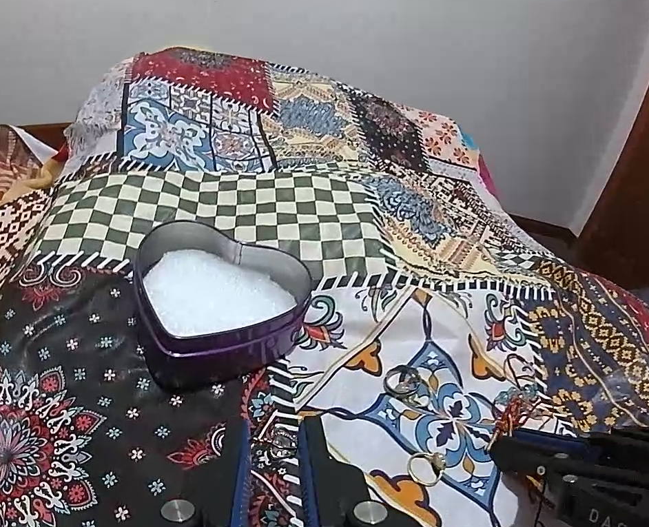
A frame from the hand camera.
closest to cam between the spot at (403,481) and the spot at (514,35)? The spot at (403,481)
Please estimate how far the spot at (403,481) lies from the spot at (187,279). Approx. 0.16 m
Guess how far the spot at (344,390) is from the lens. Approx. 0.21 m
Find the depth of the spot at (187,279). Approx. 0.23 m
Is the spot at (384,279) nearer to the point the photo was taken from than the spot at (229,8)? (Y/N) Y
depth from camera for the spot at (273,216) Approx. 0.30 m
